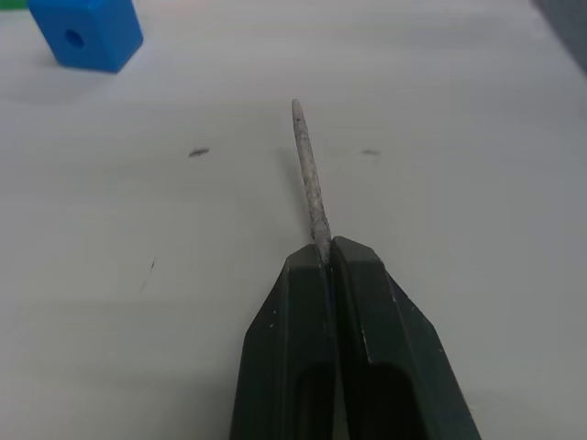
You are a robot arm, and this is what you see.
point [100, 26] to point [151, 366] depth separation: 5.7cm
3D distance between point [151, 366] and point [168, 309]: 1.4cm
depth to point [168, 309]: 9.4cm
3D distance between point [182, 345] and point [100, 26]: 13.1cm
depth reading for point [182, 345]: 8.9cm
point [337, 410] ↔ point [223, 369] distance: 2.8cm
